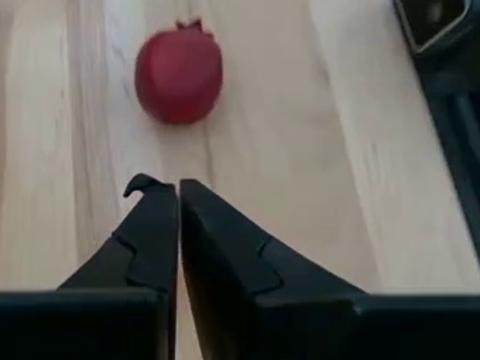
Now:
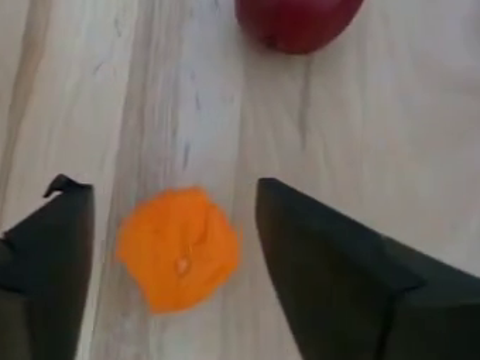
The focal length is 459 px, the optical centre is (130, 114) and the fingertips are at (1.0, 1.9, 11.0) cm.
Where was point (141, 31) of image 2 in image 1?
[77, 128]
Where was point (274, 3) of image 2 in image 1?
[159, 96]
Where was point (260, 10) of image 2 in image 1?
[152, 101]
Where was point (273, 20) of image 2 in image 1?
[162, 106]
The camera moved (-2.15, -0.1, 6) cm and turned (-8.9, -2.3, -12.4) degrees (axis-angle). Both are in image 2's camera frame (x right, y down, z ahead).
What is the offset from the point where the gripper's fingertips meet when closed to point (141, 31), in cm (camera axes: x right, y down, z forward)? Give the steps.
Match in image 1: (77, 128)
Lens distortion: small
Without the rotation = (77, 128) rotated by (8.9, 2.3, 12.4) degrees = (101, 47)
Shift in x = 101 − 141 = -40 px
Pixels from centre = 101 − 130 = -29 px
Depth = (focal length × move right − pixels from centre × move ahead) / shift = (459 × (-2.15) − (-29) × 6) / (-40) = (-986.85 − (-174)) / (-40) = -812.85 / (-40) = 20.3 cm
Right of the camera = (x − centre x) × depth / focal length = (141 − 130) × 20.3 / 459 = 0.5 cm
Down from the camera = (y − centre y) × depth / focal length = (31 − 114) × 20.3 / 459 = -3.7 cm
Offset = (right, down, depth) − fingertips = (0.5, -3.7, 20.3) − (1.0, 1.9, 11.0) = (-0.5, -5.6, 9.3) cm
Would the fingertips close on that exact spot? no
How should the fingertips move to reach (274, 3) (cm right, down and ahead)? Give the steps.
Match in image 1: (159, 96)
Lens distortion: small
Without the rotation = (159, 96) rotated by (8.9, 2.3, 12.4) degrees = (189, 33)
Shift in x = 189 − 274 = -85 px
Pixels from centre = 189 − 130 = 59 px
Depth = (focal length × move right − pixels from centre × move ahead) / shift = (459 × (-2.15) − 59 × 6) / (-85) = (-986.85 − 354) / (-85) = -1340.85 / (-85) = 15.8 cm
Right of the camera = (x − centre x) × depth / focal length = (274 − 130) × 15.8 / 459 = 5.0 cm
Down from the camera = (y − centre y) × depth / focal length = (3 − 114) × 15.8 / 459 = -3.8 cm
Offset = (right, down, depth) − fingertips = (5.0, -3.8, 15.8) − (1.0, 1.9, 11.0) = (4.0, -5.7, 4.8) cm
Would the fingertips close on that exact spot? no
